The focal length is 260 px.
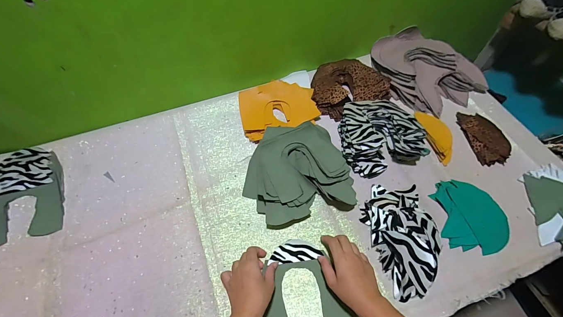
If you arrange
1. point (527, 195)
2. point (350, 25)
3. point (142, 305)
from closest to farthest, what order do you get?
point (142, 305) < point (527, 195) < point (350, 25)

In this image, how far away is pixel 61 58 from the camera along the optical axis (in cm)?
50.2

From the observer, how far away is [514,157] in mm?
570

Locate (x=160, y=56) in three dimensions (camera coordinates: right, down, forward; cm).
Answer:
(-25.3, -21.3, 55.4)

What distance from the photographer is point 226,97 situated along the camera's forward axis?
0.687 meters

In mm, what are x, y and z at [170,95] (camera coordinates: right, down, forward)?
(-275, -156, 656)

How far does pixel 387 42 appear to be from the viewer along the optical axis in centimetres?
74.9

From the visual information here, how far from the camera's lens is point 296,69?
715 mm

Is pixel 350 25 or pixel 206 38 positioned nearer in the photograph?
pixel 206 38

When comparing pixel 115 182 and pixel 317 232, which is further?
pixel 115 182

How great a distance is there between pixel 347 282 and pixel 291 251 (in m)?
0.121

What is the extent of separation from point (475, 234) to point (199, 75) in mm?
665

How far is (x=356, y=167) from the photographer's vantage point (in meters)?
0.567

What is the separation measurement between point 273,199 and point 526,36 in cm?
108.1

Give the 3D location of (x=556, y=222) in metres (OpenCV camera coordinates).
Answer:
(0.508, 0.118, 0.489)

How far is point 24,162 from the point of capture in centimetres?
58.6

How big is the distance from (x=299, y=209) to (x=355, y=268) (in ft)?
0.496

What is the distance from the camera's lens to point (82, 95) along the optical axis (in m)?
0.578

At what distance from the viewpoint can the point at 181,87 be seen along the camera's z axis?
2.114 ft

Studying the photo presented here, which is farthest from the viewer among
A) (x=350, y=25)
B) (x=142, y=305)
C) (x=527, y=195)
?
(x=350, y=25)

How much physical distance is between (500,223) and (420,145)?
0.660 ft

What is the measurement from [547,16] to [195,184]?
0.901m

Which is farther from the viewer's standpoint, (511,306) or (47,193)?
(511,306)
